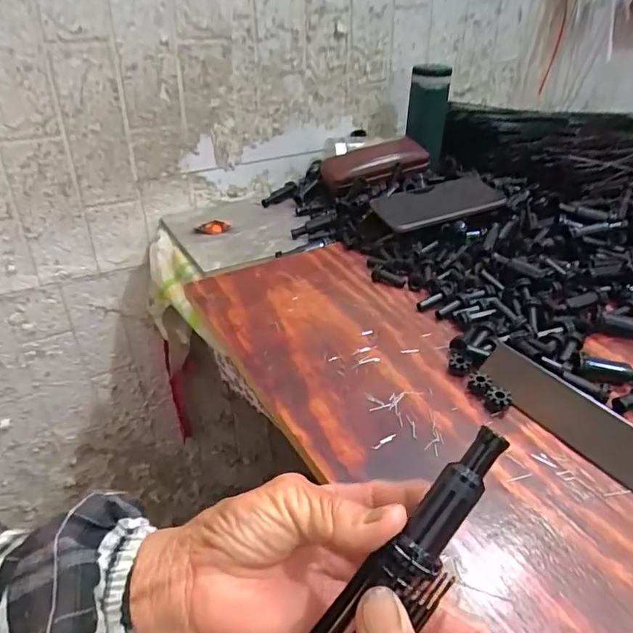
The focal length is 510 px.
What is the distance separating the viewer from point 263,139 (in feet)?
2.650

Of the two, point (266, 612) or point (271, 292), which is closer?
point (266, 612)

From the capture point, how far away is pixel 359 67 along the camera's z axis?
81.7 centimetres

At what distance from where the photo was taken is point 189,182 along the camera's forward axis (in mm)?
780

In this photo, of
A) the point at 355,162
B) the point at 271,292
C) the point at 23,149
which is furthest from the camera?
the point at 355,162

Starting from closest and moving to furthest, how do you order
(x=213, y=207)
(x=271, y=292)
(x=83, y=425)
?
(x=271, y=292) → (x=213, y=207) → (x=83, y=425)

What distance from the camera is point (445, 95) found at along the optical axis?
77.9 cm

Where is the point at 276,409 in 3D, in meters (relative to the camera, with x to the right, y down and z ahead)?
(-0.033, 0.076, 0.415)

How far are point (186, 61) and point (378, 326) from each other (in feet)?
1.541

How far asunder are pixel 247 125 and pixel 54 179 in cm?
28.9

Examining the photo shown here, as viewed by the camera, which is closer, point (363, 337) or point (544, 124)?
point (363, 337)

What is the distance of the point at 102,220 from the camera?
737mm

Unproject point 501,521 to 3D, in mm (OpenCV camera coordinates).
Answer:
(119, 132, 325)

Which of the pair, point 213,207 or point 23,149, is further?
point 213,207

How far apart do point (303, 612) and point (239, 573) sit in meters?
0.037

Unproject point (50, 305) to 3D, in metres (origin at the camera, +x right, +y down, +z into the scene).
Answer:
(-0.397, -0.017, 0.756)

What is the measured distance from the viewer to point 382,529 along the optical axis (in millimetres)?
210

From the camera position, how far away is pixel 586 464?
14.47 inches

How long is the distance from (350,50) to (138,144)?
0.360 meters

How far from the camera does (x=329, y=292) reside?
1.881 feet

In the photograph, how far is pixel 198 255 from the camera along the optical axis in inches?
26.48

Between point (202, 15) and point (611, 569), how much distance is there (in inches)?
29.19

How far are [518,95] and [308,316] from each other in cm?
82.0
